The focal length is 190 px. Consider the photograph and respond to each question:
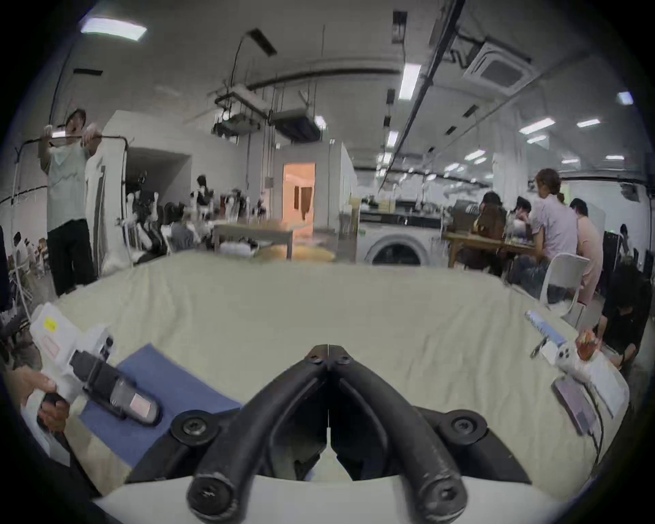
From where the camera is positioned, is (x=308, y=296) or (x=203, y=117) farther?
(x=203, y=117)

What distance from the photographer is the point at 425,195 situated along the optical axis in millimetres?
6873

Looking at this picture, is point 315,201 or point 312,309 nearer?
point 312,309

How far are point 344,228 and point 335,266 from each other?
542.5 centimetres

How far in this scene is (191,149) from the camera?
137.89 inches

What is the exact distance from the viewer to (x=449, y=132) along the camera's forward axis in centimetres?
613.3

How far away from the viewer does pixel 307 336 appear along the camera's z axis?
0.393 metres

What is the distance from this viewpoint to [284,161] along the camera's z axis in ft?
19.390

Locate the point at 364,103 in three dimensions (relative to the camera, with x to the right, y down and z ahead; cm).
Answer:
(138.7, -591.7, 557.9)

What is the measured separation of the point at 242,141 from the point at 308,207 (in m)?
3.222

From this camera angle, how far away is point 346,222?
620.1 cm

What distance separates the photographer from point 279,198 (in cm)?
619.2

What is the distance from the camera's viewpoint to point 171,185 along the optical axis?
12.756 ft

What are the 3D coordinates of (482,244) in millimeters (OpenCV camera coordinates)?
(1077, -126, 1065)

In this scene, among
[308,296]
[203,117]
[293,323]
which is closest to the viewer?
[293,323]

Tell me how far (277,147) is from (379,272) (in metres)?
6.661

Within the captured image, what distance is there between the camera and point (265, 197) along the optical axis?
5.811 metres

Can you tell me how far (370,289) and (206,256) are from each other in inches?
37.83

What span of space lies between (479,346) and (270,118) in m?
6.302

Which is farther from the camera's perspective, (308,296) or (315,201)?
(315,201)

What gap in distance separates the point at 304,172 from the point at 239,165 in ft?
7.025

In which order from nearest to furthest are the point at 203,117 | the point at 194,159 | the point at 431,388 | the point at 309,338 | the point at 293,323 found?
the point at 431,388, the point at 309,338, the point at 293,323, the point at 194,159, the point at 203,117

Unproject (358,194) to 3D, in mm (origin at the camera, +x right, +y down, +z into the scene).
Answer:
(1265, -2768, 7539)
